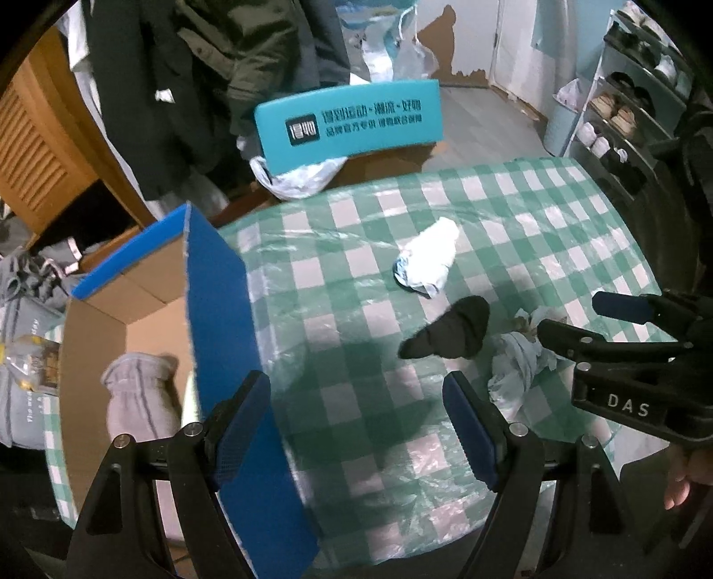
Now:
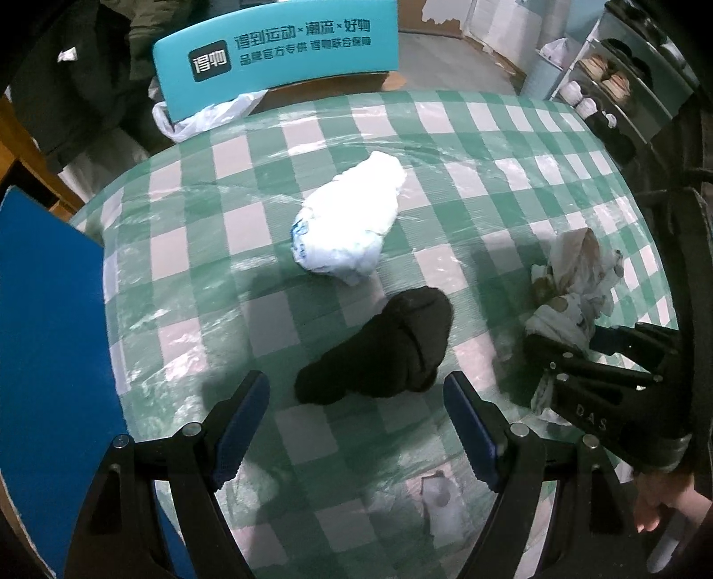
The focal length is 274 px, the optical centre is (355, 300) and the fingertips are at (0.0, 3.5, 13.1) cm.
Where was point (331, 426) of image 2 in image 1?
[419, 381]
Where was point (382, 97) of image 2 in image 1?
[439, 174]
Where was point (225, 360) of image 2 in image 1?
[352, 340]
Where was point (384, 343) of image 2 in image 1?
[451, 326]
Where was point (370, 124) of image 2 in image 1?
[433, 195]
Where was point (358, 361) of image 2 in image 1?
[439, 333]
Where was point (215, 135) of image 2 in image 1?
[330, 196]
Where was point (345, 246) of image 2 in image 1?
[430, 272]
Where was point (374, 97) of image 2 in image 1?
[434, 175]
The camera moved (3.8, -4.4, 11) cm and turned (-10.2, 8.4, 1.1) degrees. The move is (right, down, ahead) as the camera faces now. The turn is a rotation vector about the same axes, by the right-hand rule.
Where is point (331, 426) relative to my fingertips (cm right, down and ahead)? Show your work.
In image 1: (419, 381)
Lens distortion: small
Without the rotation = (419, 381) rotated by (10.2, -8.4, -1.1) degrees = (377, 328)
Parallax in y = 328 - 426 = -98 px
Pixels from centre = 328 - 300 = 28 px
Depth = (focal length · move down - pixels from centre · move ahead) / parallax = (274 · (-4.4) - 28 · 11) / (-98) = (-1205.6 - 308) / (-98) = -1513.6 / (-98) = 15.4 cm
Right of the camera ≈ -1.5 cm
Down from the camera ≈ 7.7 cm
Offset = (right, down, depth) - fingertips = (-1.5, 7.7, 15.4) - (0.0, 3.5, 13.1) = (-1.5, 4.2, 2.3) cm
Between the fingers? no
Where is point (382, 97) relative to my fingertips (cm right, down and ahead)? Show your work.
In image 1: (439, 174)
Lens distortion: too large to triangulate
Estimated depth ≈ 19.4 cm
Right of the camera ≈ 2.5 cm
Down from the camera ≈ -18.1 cm
Offset = (right, down, depth) - fingertips = (2.5, -18.1, 19.4) - (0.0, 3.5, 13.1) = (2.5, -21.6, 6.3) cm
Between the fingers? no
